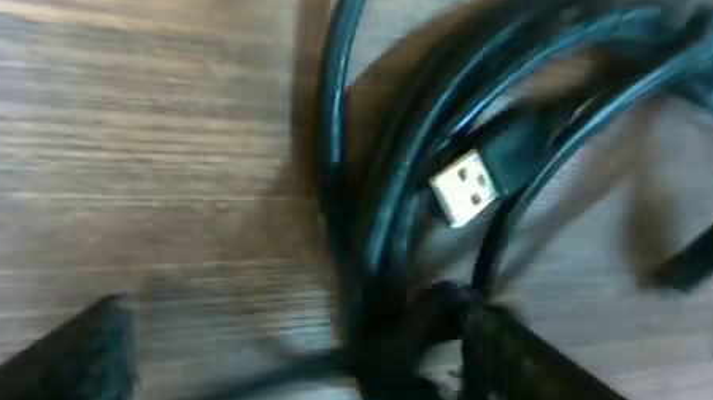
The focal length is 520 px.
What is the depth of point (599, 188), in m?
0.153
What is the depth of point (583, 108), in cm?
12.2
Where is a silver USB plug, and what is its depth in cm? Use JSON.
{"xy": [466, 188], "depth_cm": 11.3}
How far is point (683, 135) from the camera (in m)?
0.163
